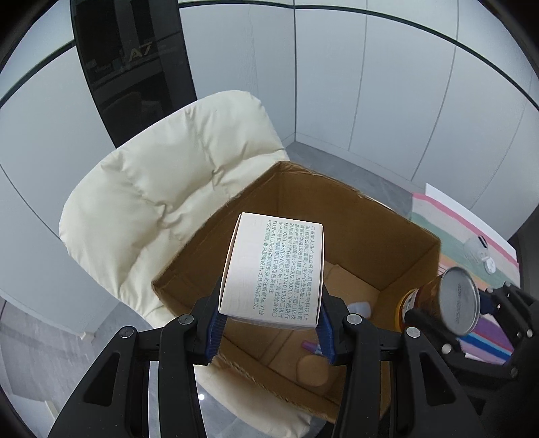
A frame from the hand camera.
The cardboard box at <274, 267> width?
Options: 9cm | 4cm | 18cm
4cm
